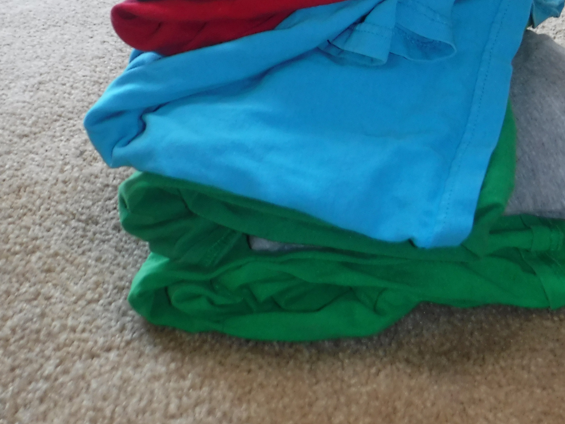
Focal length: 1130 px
Range to the green folded shirt at (336, 261)? Answer in centimetres. 61.8 centimetres
Let me know whether the stack of folded clothes is farther from the camera than 40 centimetres. Yes
Is pixel (169, 50) farther from the camera than pixel (65, 64), or is it the other way around? Pixel (65, 64)
does the light blue t-shirt sit further than 90 centimetres away from the lens No
what depth is pixel (452, 49) at
Answer in centimetres. 62.7 centimetres
